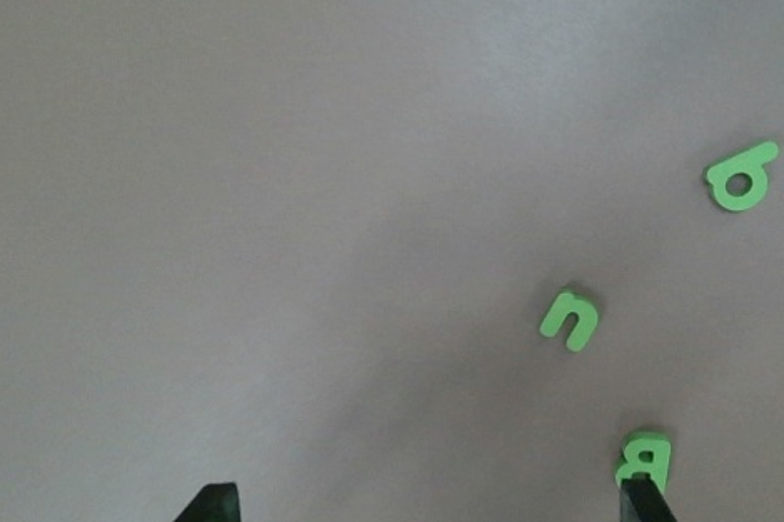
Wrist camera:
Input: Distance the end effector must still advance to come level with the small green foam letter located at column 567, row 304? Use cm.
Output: It's 14.8 centimeters.
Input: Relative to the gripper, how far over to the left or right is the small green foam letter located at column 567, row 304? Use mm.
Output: Maybe 57 millimeters right.
